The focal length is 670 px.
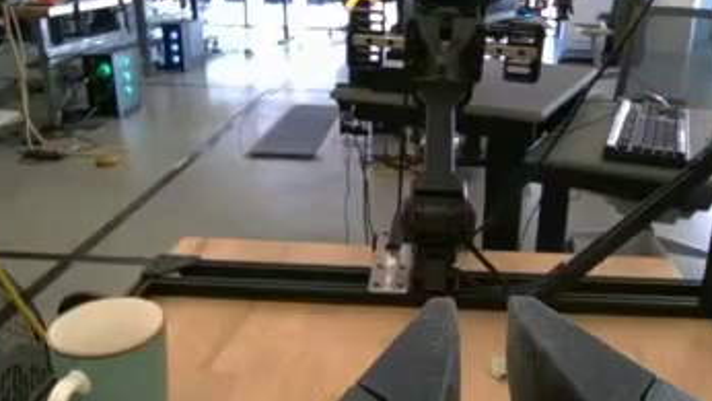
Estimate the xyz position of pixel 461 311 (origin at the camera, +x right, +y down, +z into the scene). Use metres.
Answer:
(0.134, 0.139, 0.826)

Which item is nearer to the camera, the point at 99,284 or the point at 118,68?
the point at 99,284

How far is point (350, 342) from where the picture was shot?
761mm

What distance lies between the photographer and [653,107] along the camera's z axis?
1460mm

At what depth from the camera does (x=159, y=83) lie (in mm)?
5835

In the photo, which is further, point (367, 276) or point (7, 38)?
point (7, 38)

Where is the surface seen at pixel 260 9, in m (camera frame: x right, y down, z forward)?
(-0.747, -1.519, 5.380)

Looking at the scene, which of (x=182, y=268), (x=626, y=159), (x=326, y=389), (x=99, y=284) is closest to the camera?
(x=326, y=389)

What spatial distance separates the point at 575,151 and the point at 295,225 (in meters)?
2.115

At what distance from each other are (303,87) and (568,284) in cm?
504.8

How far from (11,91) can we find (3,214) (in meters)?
1.878

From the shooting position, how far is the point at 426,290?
83.6 centimetres

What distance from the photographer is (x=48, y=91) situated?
4.756 metres

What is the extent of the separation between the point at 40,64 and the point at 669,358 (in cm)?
483.2

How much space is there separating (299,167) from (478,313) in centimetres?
322.6

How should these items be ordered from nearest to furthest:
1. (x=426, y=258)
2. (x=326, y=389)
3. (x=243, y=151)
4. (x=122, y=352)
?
(x=122, y=352) < (x=326, y=389) < (x=426, y=258) < (x=243, y=151)

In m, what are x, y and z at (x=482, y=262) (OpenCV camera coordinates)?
(0.167, 0.081, 0.863)

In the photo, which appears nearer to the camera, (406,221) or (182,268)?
(406,221)

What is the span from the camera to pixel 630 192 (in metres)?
1.130

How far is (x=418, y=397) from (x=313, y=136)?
453.9 cm

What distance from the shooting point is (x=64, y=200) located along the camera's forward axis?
138.42 inches

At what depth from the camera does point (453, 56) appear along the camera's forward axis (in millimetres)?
599

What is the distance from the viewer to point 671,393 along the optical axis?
0.068m
